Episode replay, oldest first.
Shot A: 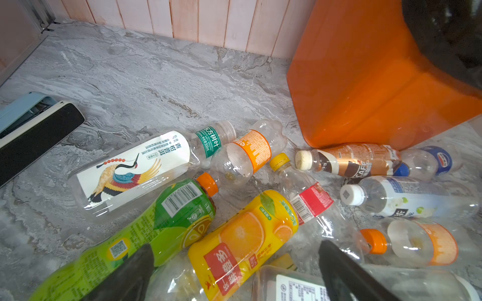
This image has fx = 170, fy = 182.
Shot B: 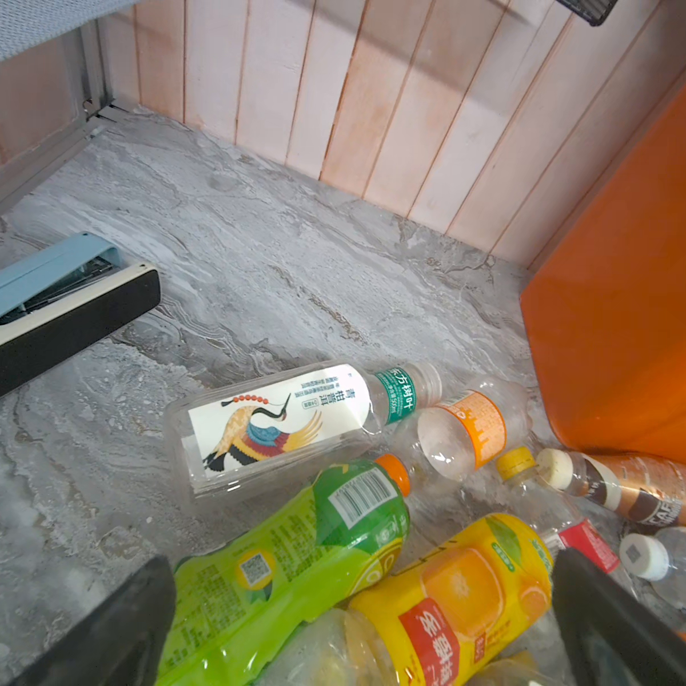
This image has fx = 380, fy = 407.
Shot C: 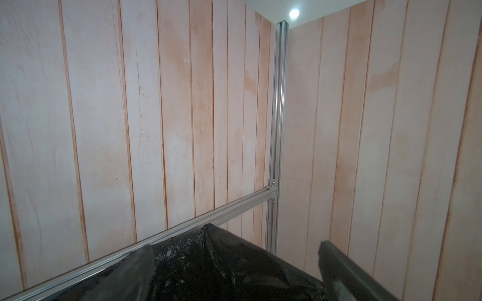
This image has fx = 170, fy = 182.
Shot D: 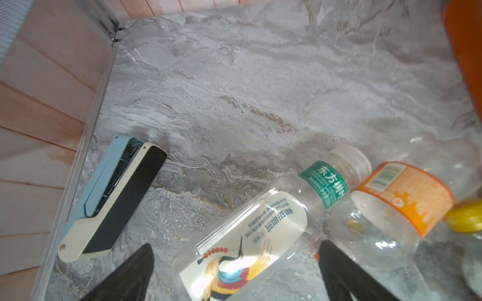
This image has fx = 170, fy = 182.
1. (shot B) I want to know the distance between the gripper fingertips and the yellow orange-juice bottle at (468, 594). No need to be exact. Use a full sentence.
The yellow orange-juice bottle at (468, 594) is located 156 mm from the end effector's fingertips.
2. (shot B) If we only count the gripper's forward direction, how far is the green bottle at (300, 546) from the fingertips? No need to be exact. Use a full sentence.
Looking down the gripper's axis, the fingertips are behind the green bottle at (300, 546) by 74 mm.
